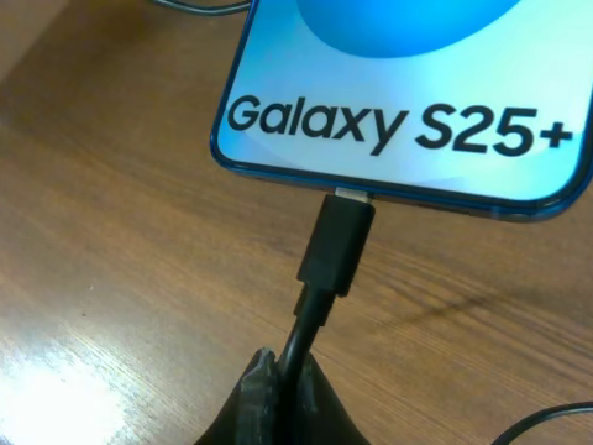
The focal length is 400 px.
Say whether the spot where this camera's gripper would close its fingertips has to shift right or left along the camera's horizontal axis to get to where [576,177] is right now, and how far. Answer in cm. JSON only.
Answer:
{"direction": "right", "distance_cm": 4.7}

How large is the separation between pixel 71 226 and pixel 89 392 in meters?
0.207

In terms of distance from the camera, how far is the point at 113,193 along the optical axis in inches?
19.21

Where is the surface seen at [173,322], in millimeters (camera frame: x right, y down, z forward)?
(-118, 96, 382)

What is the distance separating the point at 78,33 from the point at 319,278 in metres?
0.804

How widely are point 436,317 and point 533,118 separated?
27.0 cm

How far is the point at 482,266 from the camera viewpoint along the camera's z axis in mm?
319

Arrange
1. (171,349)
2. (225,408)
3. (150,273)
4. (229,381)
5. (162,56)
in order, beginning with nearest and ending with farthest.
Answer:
(225,408), (229,381), (171,349), (150,273), (162,56)

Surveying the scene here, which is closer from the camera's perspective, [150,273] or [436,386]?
[436,386]

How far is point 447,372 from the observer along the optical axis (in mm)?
293

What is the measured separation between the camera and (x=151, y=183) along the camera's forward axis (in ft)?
1.558

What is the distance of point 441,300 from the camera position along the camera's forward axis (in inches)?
12.45

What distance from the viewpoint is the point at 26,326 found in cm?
43.7

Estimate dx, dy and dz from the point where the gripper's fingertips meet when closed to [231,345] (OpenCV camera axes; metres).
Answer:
(-0.055, 0.074, 0.259)

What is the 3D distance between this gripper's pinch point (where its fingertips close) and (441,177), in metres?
0.056

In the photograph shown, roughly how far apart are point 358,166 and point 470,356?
266mm

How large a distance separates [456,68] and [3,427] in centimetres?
50.7

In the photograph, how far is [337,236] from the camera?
82 millimetres

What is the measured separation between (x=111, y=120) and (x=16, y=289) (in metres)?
0.251

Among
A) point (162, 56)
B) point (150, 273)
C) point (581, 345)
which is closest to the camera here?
point (581, 345)

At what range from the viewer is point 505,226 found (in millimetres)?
327

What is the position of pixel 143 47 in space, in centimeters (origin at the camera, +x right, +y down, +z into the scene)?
(-23.6, -27.1, 61.2)

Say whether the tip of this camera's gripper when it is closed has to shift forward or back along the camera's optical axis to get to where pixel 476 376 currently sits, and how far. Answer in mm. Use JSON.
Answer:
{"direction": "forward", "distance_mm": 192}

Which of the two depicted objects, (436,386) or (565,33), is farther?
(436,386)

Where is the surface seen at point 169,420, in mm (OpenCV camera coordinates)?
(-109, 170, 341)

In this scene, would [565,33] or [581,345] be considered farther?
[581,345]

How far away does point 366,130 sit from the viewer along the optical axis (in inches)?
3.14
